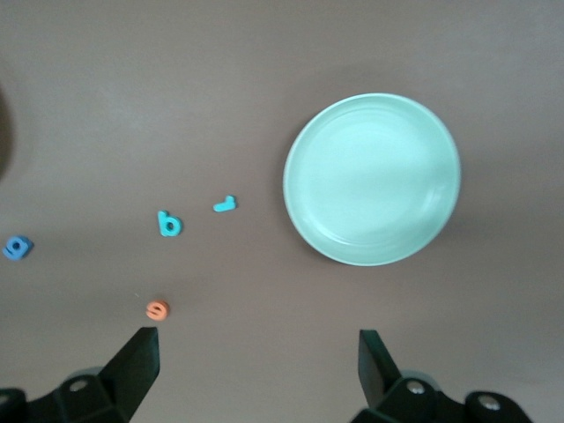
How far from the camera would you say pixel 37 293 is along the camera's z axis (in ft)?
1.494

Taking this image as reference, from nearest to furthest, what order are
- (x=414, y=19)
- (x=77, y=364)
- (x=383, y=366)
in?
(x=383, y=366)
(x=414, y=19)
(x=77, y=364)

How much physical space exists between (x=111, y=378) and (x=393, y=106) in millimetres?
362

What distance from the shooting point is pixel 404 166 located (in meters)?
0.402

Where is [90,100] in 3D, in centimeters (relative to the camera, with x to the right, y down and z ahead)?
(-22.8, -13.2, 39.8)

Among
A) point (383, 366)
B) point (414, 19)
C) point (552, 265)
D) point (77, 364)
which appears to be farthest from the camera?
point (77, 364)

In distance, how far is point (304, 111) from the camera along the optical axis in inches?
15.55

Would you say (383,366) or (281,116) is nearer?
(383,366)

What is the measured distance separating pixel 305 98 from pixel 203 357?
0.368 m

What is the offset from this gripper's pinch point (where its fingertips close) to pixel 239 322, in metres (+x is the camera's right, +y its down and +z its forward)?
(-0.050, 0.087, 0.293)

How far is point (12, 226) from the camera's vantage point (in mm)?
436

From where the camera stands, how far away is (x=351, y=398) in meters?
0.478

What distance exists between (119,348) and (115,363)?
1.359 feet

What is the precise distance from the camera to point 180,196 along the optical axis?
0.421m

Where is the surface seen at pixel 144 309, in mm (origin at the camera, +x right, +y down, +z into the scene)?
(-188, 130, 457)

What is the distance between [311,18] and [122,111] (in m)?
0.241

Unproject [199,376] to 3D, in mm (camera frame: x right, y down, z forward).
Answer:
(-119, 231, 478)

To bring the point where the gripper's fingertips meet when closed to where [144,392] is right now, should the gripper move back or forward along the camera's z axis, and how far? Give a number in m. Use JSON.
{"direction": "back", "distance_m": 0.029}

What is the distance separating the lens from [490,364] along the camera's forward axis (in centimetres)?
45.9

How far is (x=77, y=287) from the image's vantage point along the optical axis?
45.2 cm

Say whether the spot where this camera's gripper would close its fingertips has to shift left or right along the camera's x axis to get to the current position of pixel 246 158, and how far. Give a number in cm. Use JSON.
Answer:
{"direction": "left", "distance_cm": 3.5}

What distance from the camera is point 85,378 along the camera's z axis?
110 mm

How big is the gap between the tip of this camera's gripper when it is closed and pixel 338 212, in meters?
0.271

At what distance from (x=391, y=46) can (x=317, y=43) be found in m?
0.082

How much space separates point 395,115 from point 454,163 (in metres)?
0.085

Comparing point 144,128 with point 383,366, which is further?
point 144,128
